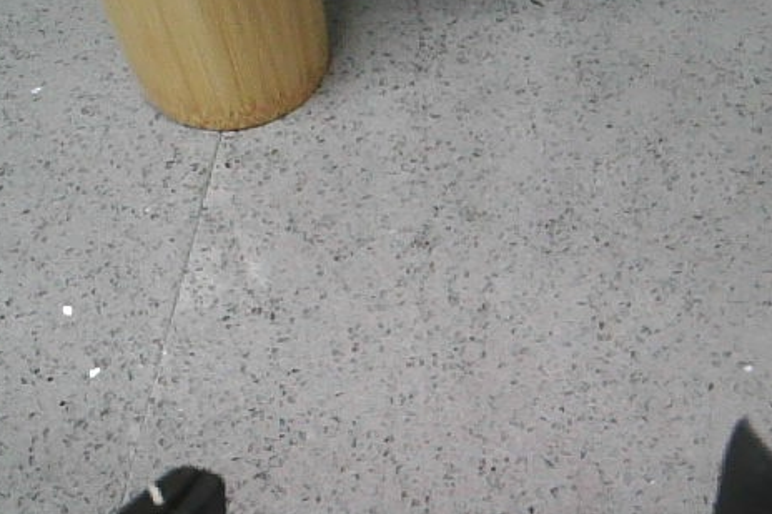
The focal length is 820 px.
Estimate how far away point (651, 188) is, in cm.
31.6
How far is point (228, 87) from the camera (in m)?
0.308
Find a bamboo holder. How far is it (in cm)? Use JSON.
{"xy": [207, 5], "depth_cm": 27.5}
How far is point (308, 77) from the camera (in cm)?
32.9
